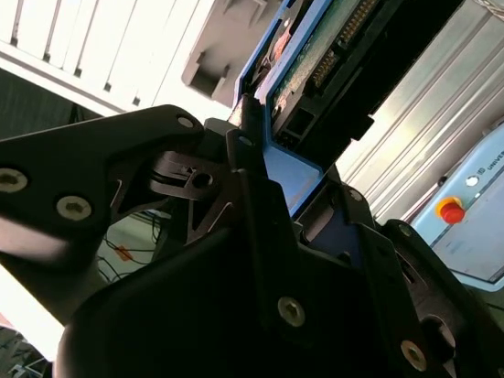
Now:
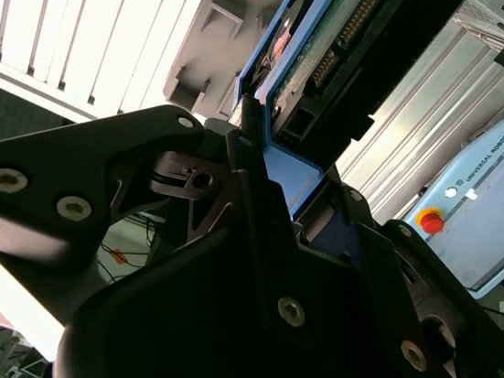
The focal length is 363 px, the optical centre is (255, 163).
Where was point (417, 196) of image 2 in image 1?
[436, 185]
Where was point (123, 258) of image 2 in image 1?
[128, 255]
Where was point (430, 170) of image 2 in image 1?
[450, 159]
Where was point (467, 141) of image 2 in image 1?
[489, 129]
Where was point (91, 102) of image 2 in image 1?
[107, 90]
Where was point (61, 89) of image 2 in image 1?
[77, 75]
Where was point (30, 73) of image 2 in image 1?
[46, 59]
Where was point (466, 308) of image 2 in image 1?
on the gripper
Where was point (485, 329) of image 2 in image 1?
on the gripper
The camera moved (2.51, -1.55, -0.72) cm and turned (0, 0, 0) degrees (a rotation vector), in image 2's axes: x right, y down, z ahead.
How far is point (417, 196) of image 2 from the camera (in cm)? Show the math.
Same point in image 1: (436, 185)
Lens distortion: small
Corrected for the turn = (436, 185) rotated by (0, 0, 0) degrees = (436, 185)
Parallax in x = 436 - 417 = 19 px
Pixels from centre = 436 - 255 = 181 px
Depth = (focal length * move right - pixels from centre * move ahead) / parallax = (363 * 2.51 - 181 * (-0.72)) / 19 = (911.13 - (-130.32)) / 19 = 1041.45 / 19 = 54.8 cm
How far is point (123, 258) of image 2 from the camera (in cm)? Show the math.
Same point in image 1: (128, 255)
Lens distortion: small
Corrected for the turn = (128, 255) rotated by (0, 0, 0) degrees = (128, 255)
Parallax in x = 128 - 123 = 5 px, too small to triangulate
Depth by eye ~ 156.0 cm
